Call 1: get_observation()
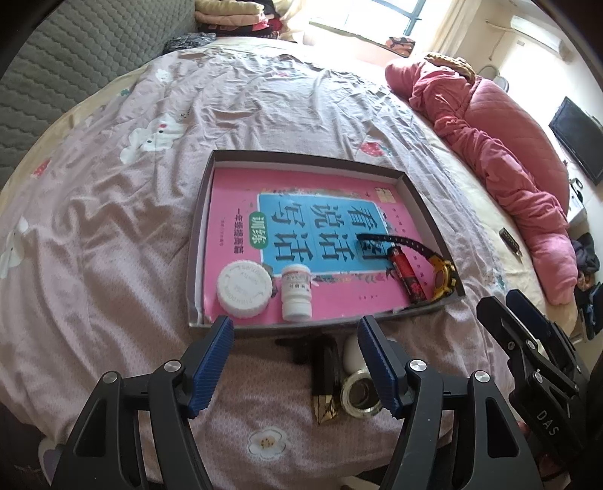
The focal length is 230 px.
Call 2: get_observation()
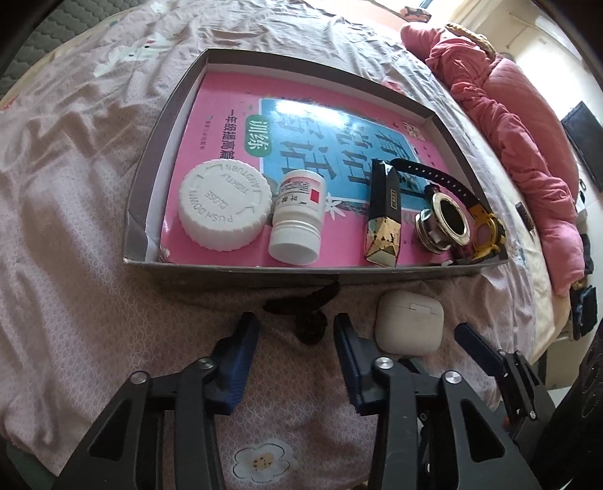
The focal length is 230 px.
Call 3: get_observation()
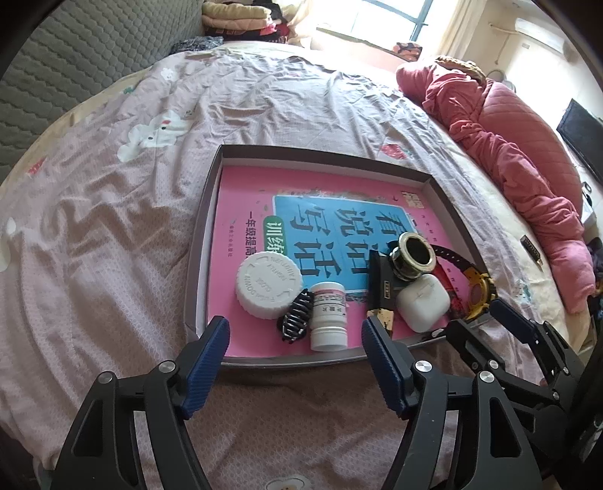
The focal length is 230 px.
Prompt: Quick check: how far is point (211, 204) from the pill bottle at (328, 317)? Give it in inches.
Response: ~5.8 inches

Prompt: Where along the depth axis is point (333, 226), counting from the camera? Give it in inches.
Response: ~9.2 inches

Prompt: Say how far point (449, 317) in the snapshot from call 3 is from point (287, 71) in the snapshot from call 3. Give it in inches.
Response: ~29.3 inches

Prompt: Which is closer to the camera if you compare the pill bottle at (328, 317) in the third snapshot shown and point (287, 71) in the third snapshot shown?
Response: the pill bottle at (328, 317) in the third snapshot shown

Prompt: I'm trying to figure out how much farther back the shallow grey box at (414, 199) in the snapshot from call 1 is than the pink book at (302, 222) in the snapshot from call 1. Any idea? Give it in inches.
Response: ~2.2 inches

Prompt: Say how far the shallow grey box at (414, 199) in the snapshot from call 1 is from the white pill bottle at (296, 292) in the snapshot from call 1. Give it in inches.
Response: ~10.2 inches

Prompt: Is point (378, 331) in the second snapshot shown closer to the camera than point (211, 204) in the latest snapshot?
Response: yes

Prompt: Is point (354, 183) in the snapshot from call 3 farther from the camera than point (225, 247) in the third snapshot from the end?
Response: yes

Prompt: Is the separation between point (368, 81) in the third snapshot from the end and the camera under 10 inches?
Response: no

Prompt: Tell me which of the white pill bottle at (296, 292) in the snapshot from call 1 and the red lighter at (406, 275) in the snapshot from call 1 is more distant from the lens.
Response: the red lighter

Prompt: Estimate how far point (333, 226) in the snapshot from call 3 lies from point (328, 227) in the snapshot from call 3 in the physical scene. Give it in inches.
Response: ~0.2 inches

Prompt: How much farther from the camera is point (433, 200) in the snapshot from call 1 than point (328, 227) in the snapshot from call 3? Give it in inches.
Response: 6.2 inches

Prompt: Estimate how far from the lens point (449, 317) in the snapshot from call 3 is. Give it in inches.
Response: ~7.7 inches

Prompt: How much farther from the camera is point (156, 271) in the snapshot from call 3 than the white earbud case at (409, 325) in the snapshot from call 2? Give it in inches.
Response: 1.4 inches

